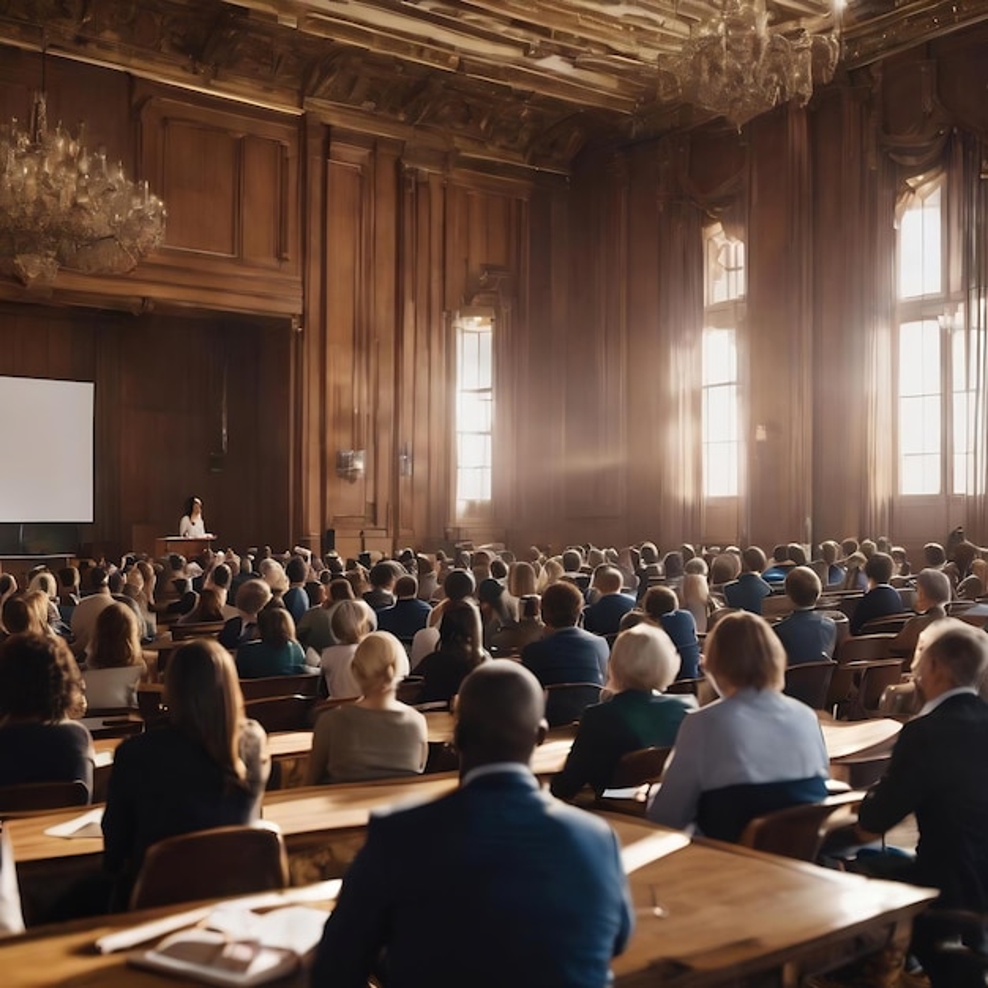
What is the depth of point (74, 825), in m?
3.025
